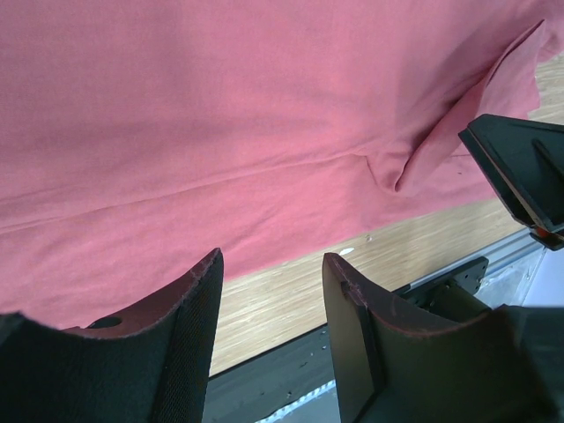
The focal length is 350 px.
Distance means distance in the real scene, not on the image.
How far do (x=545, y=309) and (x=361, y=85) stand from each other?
259 mm

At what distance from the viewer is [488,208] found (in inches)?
18.27

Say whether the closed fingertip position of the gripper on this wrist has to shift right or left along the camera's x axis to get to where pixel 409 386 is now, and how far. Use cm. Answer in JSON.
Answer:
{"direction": "right", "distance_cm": 2.5}

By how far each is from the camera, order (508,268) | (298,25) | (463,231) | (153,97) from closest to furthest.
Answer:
(153,97)
(298,25)
(463,231)
(508,268)

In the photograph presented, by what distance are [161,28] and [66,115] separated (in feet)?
0.23

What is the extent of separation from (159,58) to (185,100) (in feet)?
0.09

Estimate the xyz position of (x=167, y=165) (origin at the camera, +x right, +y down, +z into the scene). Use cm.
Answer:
(-7.4, -3.1, 22.1)

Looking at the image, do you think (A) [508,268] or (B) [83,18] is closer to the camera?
(B) [83,18]

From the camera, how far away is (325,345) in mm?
410

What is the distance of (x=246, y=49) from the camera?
213 mm

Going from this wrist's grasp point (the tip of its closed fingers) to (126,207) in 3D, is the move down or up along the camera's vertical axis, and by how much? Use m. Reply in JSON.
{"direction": "up", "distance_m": 0.022}

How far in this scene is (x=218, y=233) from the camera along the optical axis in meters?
0.26

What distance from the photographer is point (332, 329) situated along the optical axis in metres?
0.12

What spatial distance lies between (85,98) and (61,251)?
96 millimetres

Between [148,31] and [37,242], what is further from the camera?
[37,242]

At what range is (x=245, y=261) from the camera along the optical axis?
28.8cm

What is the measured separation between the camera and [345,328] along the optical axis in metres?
0.10

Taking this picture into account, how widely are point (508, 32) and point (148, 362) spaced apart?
37.5cm

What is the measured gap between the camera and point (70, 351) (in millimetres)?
43

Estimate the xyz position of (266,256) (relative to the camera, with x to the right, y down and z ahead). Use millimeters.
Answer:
(-14, 37, 297)

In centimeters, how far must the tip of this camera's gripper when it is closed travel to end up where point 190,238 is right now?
12.3

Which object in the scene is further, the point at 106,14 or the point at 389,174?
the point at 389,174

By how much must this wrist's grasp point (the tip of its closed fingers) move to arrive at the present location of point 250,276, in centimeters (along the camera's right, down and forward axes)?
(-2.5, 3.7, 15.6)

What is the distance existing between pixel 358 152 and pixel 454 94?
106 millimetres

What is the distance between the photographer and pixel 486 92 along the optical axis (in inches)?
12.02

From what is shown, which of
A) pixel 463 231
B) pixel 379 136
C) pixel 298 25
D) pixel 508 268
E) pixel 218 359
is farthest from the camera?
pixel 508 268

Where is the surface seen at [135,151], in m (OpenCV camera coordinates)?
(-0.089, -0.038, 0.208)
